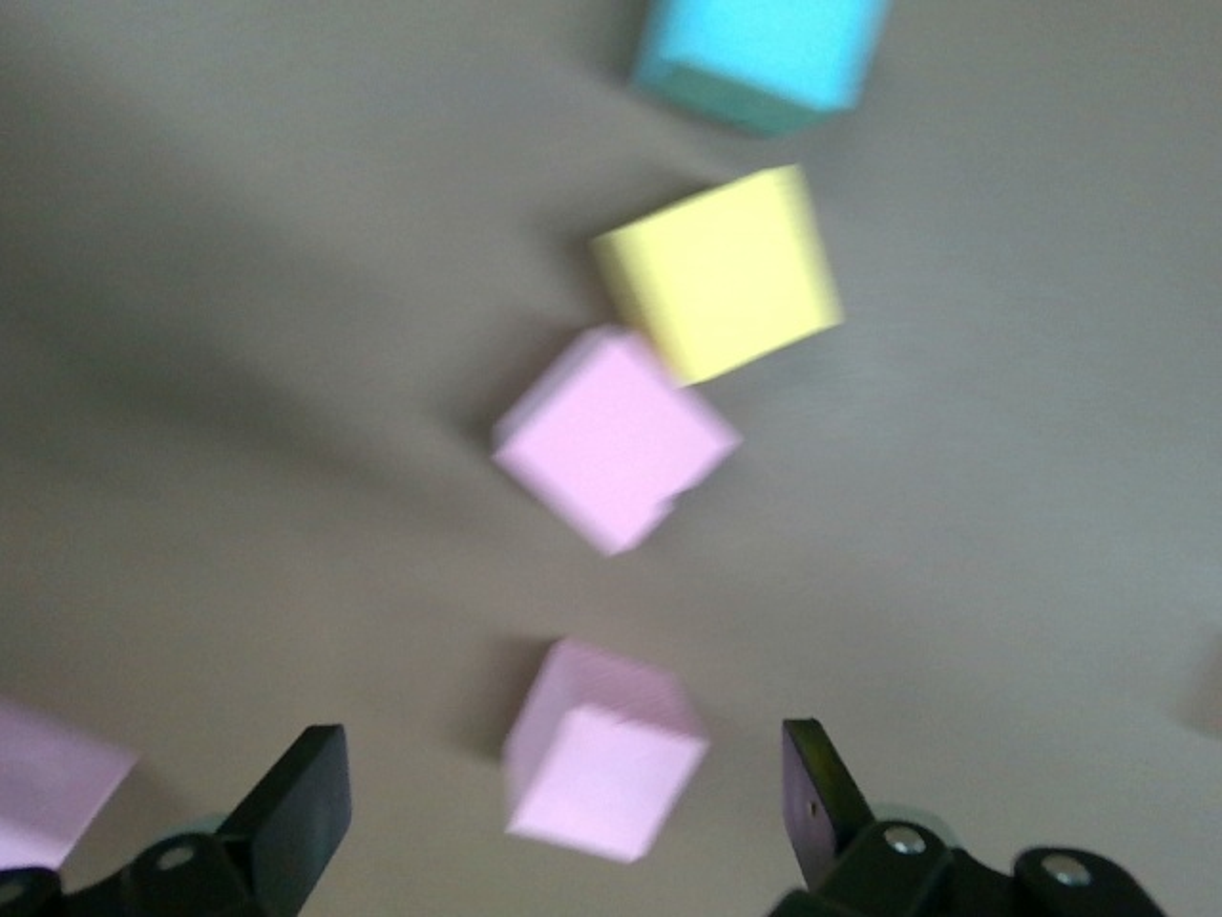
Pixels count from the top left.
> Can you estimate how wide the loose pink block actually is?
Maybe 0.082 m.
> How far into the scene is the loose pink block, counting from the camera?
Its depth is about 0.302 m.
